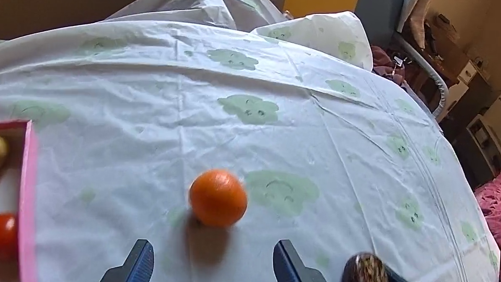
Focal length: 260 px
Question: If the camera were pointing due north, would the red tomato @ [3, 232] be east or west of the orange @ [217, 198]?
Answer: west

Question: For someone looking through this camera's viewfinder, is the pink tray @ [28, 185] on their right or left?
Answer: left

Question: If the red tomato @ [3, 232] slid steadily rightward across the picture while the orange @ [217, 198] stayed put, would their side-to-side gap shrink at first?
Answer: yes

